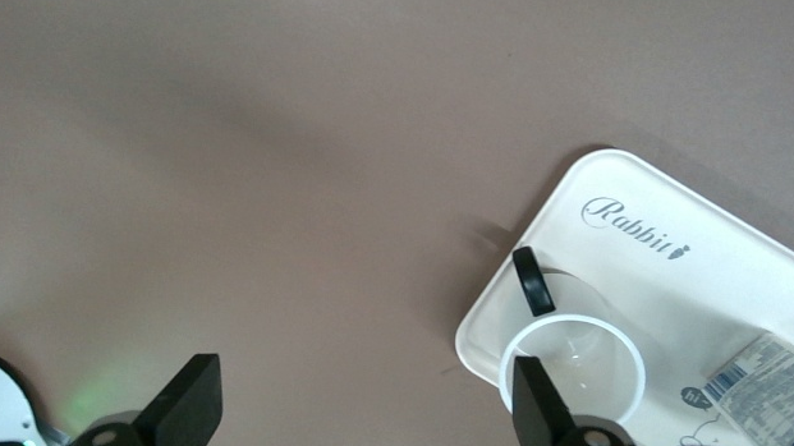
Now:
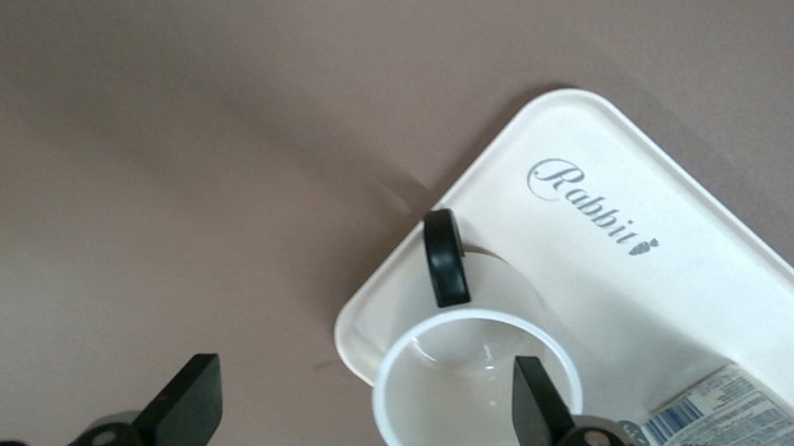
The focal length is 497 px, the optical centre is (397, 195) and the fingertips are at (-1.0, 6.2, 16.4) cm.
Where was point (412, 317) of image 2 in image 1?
[515, 326]
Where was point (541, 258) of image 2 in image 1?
[601, 271]
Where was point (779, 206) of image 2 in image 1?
[779, 208]
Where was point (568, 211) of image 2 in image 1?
[616, 233]
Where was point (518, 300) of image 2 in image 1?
[589, 304]
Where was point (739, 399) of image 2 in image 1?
[773, 358]
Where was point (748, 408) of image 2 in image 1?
[780, 364]
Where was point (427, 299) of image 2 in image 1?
[524, 311]
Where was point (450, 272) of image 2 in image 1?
[539, 291]
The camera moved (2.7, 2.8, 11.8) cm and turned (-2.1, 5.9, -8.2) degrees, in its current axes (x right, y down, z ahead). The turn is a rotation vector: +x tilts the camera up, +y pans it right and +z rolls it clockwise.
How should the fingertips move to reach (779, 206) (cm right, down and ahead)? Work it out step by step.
Same point in image 1: (779, 208)
Lens distortion: small
Without the rotation = (779, 208) rotated by (2.1, -5.9, 8.2) degrees = (699, 237)
Shift in x = 699 − 779 = -80 px
Pixels from centre = 699 − 397 = 302 px
Depth = (focal length × move right − pixels from centre × move ahead) ÷ shift = (497 × 2.7 − 302 × 11.8) ÷ (-80) = (1341.9 − 3563.6) ÷ (-80) = -2221.7 ÷ (-80) = 27.8 cm
Right of the camera ≈ 21.6 cm
Down from the camera ≈ 0.6 cm
Offset = (right, down, depth) − fingertips = (21.6, 0.6, 27.8) − (-1.0, 6.2, 16.4) = (22.6, -5.6, 11.4) cm
Between the fingers? no
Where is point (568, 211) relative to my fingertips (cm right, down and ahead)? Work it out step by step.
Same point in image 1: (616, 233)
Lens distortion: small
Without the rotation = (616, 233) rotated by (2.1, -5.9, 8.2) degrees = (551, 240)
Shift in y = 240 − 211 = 29 px
Pixels from centre = 240 − 195 = 45 px
Depth = (focal length × move down − pixels from centre × move ahead) ÷ shift = (497 × 2.8 − 45 × 11.8) ÷ 29 = (1391.6 − 531) ÷ 29 = 860.6 ÷ 29 = 29.7 cm
Right of the camera = (x − centre x) × depth ÷ focal length = (568 − 397) × 29.7 ÷ 497 = 10.2 cm
Down from the camera = (y − centre y) × depth ÷ focal length = (211 − 195) × 29.7 ÷ 497 = 1.0 cm
Offset = (right, down, depth) − fingertips = (10.2, 1.0, 29.7) − (-1.0, 6.2, 16.4) = (11.2, -5.2, 13.3) cm
Between the fingers? no
